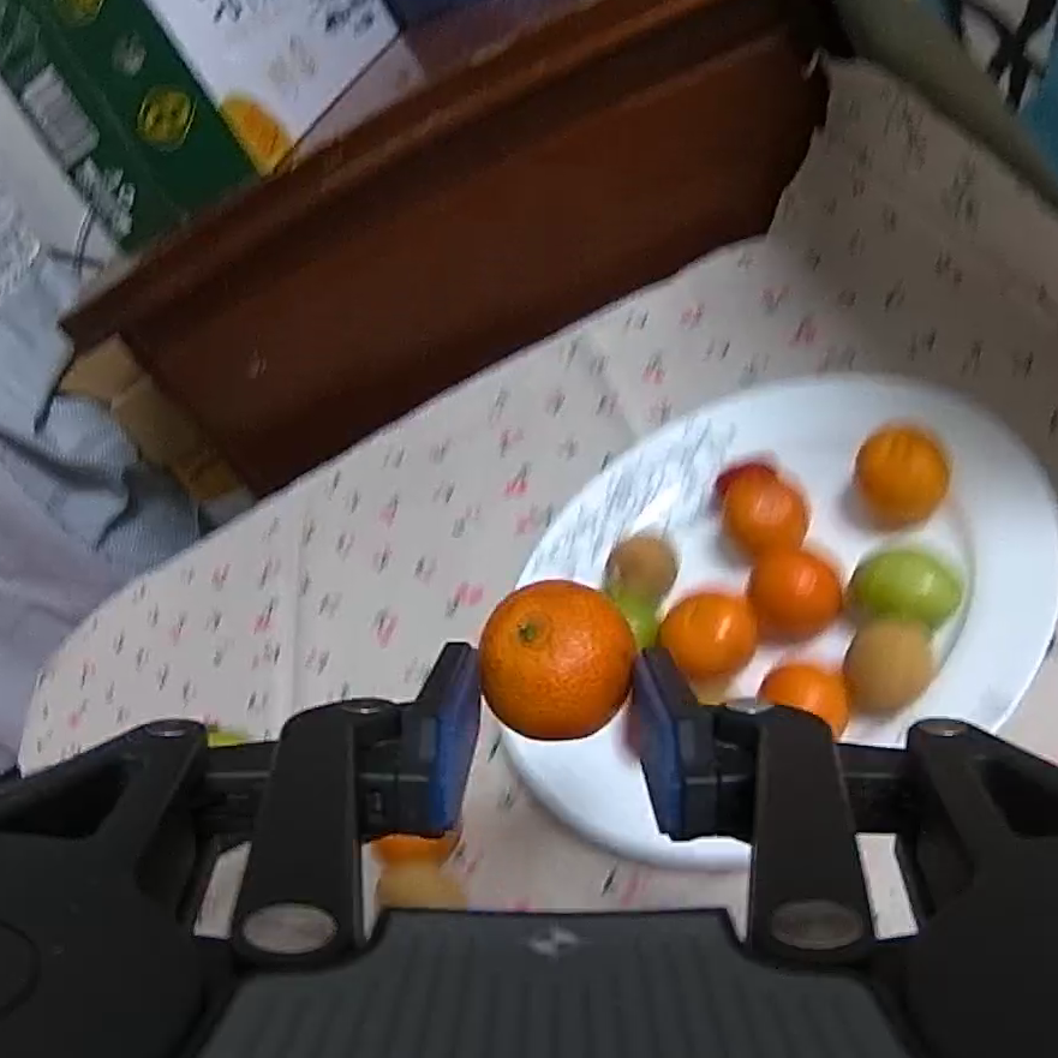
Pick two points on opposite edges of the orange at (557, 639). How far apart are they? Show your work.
True size ≈ 2.7 cm
Opposite edges: (557, 580), (557, 740)
Size in pixels = 740 − 580 = 160 px
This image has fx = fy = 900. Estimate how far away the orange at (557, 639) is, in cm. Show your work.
Depth = focal length × true size / size in pixels = 900 × 2.7 / 160 = 15.2 cm
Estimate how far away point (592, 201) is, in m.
0.468
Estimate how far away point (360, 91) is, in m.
0.508
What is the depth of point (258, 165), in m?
0.437
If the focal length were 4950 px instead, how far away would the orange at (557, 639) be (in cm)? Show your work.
Depth = focal length × true size / size in pixels = 4950 × 2.7 / 160 = 83.5 cm
